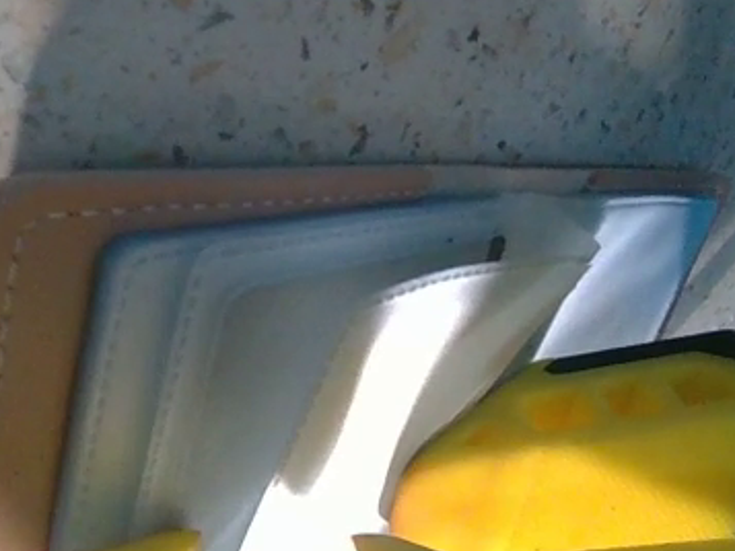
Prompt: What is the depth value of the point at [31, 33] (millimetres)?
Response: It's 61 millimetres away.

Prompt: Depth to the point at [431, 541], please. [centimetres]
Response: About 13.3 centimetres.

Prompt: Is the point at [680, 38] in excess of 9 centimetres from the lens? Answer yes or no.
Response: yes

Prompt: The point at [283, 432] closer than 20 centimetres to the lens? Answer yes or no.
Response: yes

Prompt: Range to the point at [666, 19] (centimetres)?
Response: Looks like 13.3 centimetres.

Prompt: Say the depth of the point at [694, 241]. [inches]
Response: The depth is 6.9 inches.

